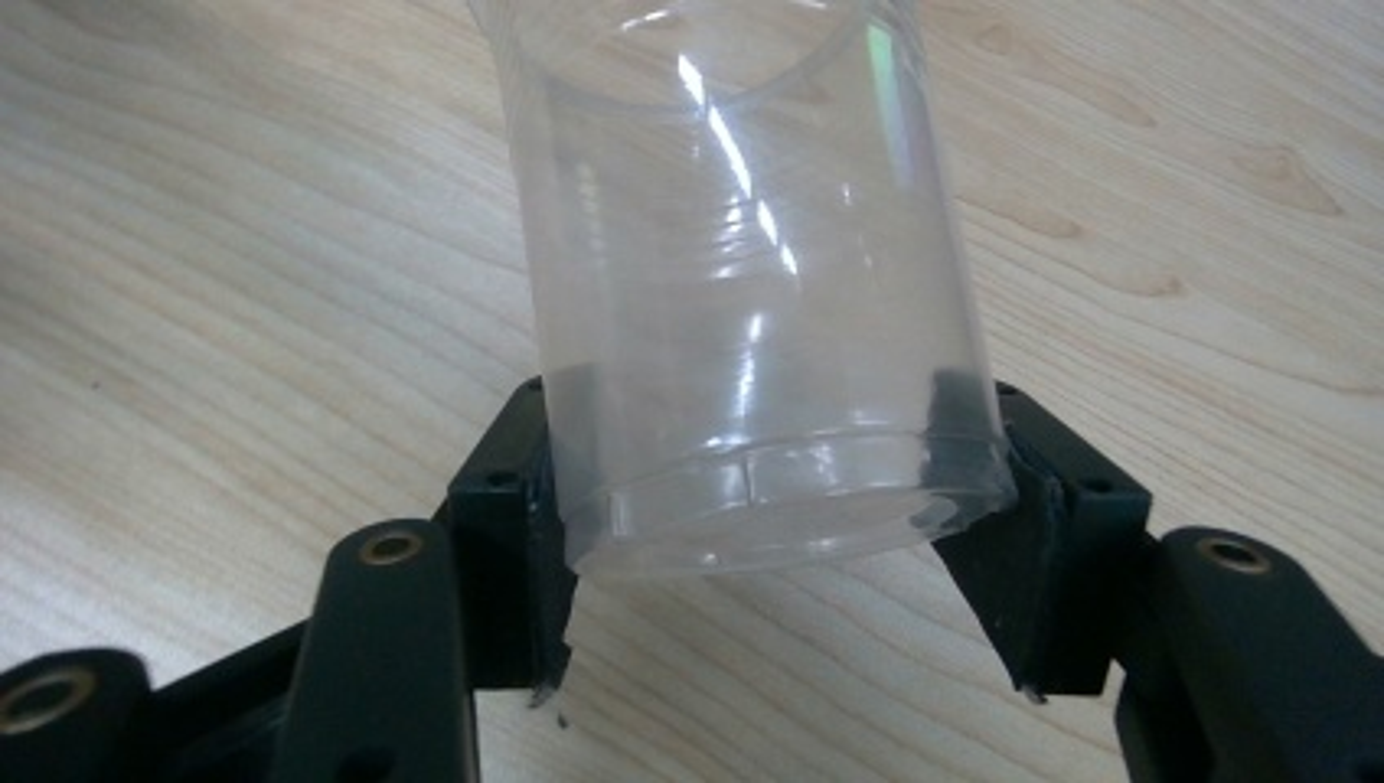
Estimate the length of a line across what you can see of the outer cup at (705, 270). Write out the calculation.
Actual span ≈ 4.9 cm
Opposite edges: (538, 299), (956, 228)
Apparent span = √((956 - 538)² + (299 - 228)²) = 424 px
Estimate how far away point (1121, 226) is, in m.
0.21
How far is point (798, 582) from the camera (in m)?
0.16
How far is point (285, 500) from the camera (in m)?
0.14
